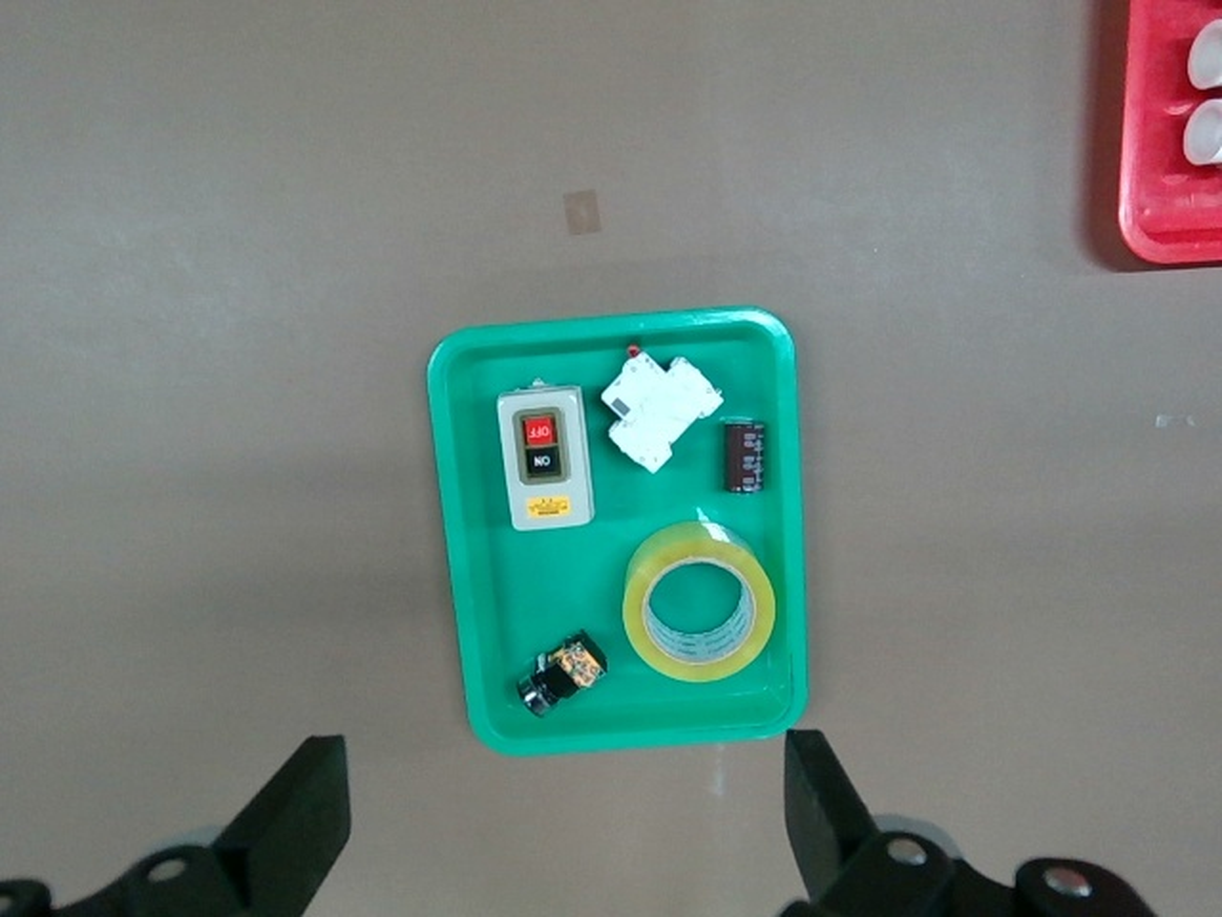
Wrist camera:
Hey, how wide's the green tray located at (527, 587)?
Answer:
26.1 centimetres
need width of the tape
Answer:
10.8 centimetres
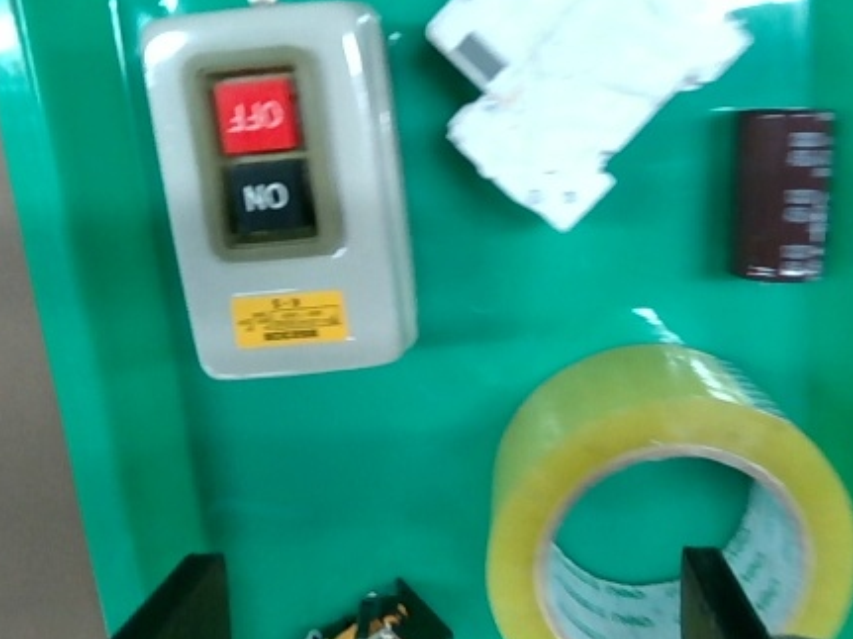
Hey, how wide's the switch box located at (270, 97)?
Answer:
6.0 centimetres
